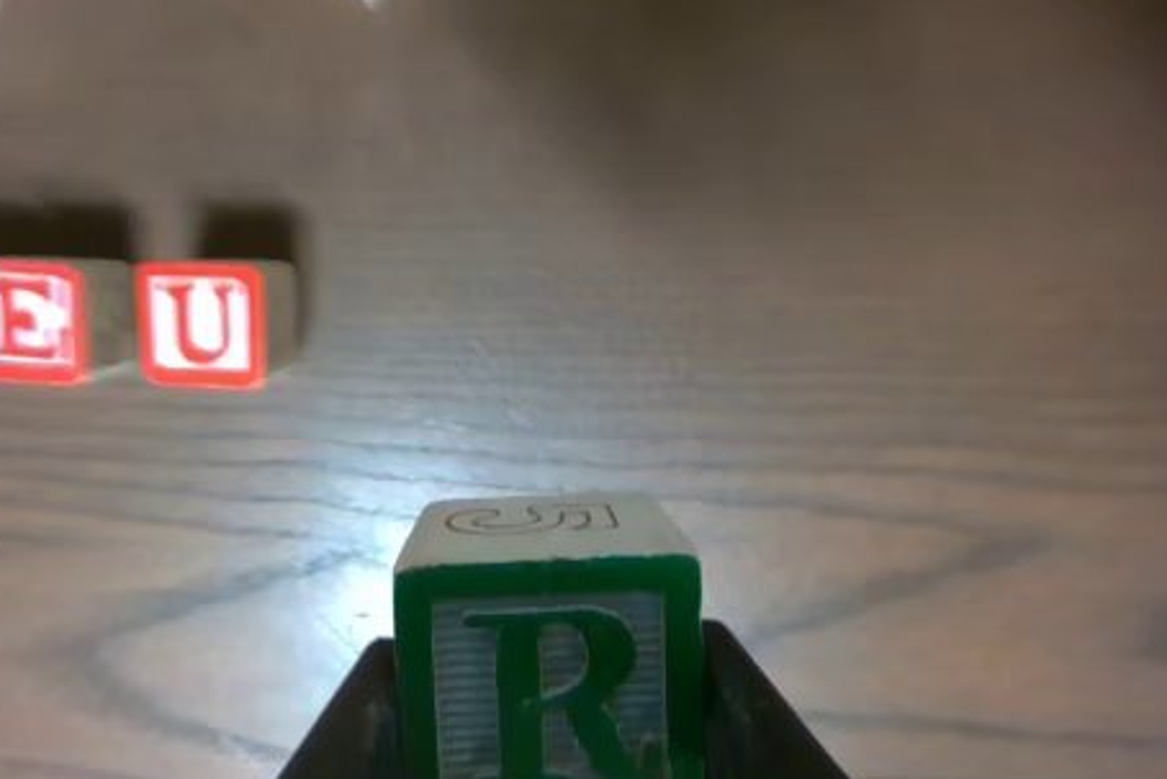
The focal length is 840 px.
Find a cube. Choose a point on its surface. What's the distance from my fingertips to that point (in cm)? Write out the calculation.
Where the fingertips would meet: at (527, 711), depth ≈ 9.5 cm
Cube: at (546, 584), depth ≈ 7.9 cm
Ahead = object depth - fingertip depth = 7.9 - 9.5 = -1.6 cm
Right of the fingertips ≈ 0.2 cm
Down from the fingertips ≈ -1.8 cm
Straight-line distance = √(ahead² + right² + down²) = √((-1.6)² + 0.2² + (-1.8)²) = 2.4 cm
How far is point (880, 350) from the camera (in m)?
0.23
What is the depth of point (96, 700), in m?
0.26
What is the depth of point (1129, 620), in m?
0.25
